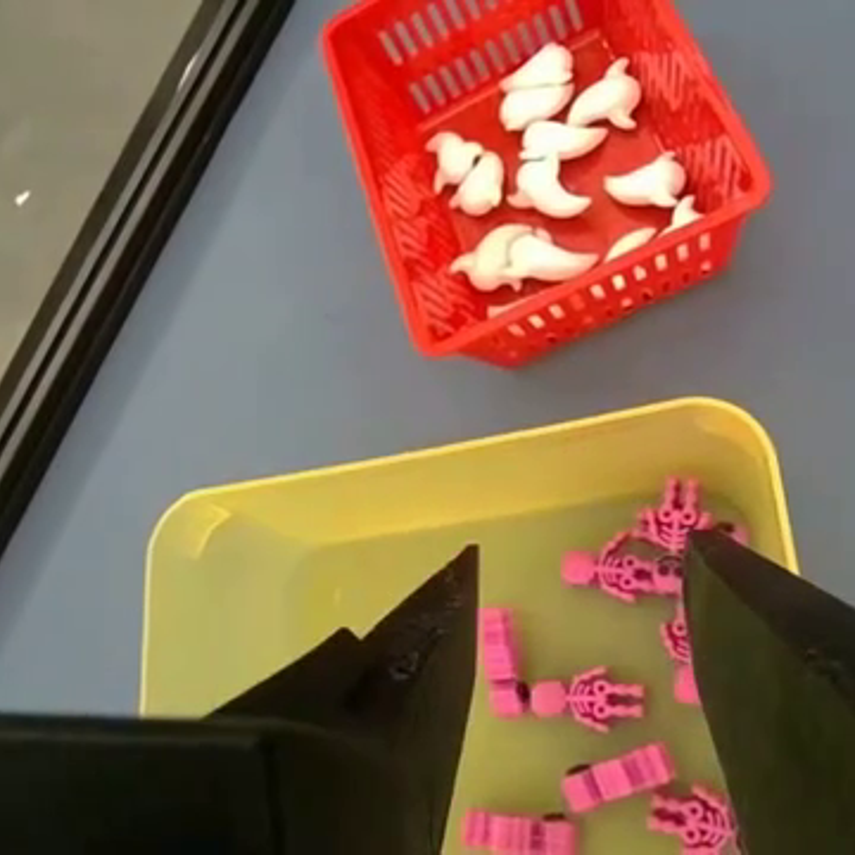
1. Suppose the arm on whichever side of the frame is closer handles the red bin located at (680, 117). Is that the right-side arm?
[A] no
[B] yes
[B]
2. Facing the same way as the lens, would the yellow bin located at (260, 552) be off to your right or left?
[A] right
[B] left
[B]
3. Viewed in portrait after a clockwise quarter-turn, does the red bin located at (680, 117) lie toward the top or bottom?
[A] top
[B] bottom
[B]
